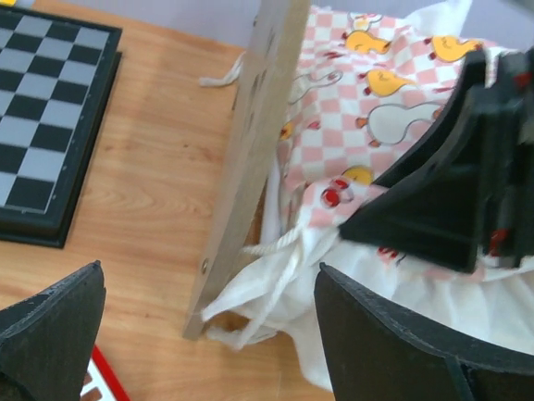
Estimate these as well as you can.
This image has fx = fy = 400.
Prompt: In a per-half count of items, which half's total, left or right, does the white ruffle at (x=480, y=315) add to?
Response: right

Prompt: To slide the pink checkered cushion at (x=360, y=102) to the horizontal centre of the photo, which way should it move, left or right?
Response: left

